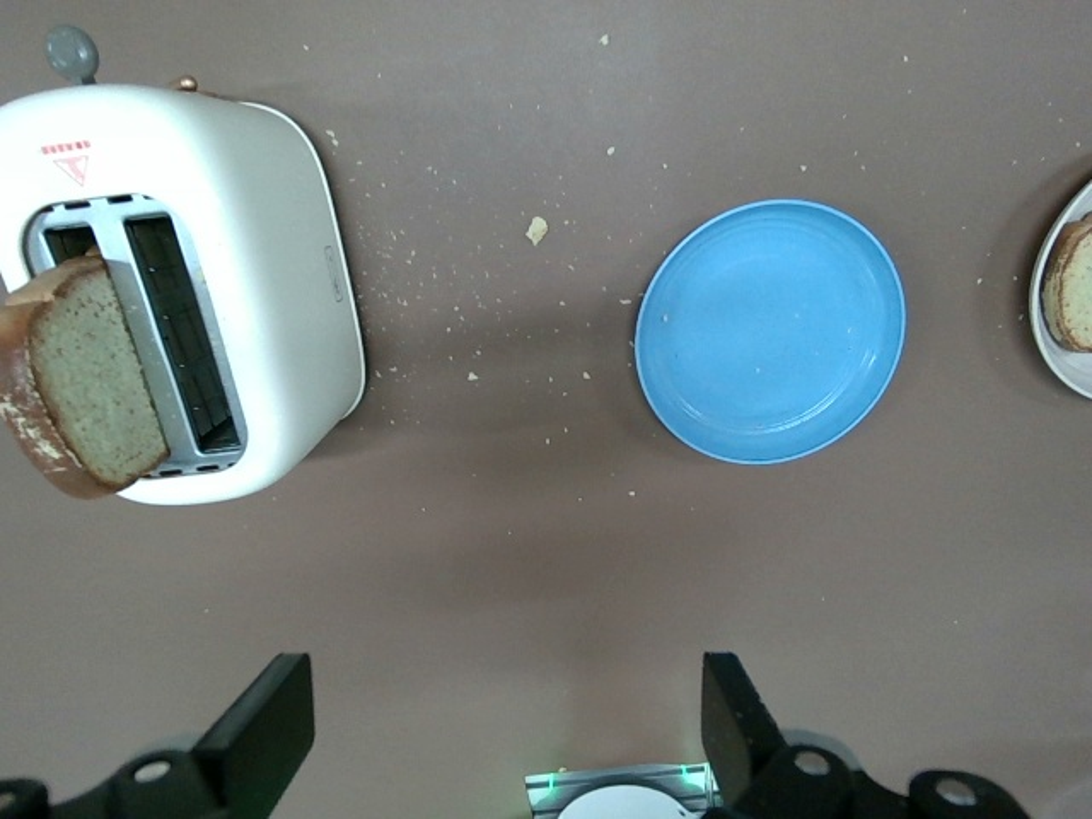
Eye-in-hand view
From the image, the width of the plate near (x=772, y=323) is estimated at 198 mm.
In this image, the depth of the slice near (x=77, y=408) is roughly 302 mm.
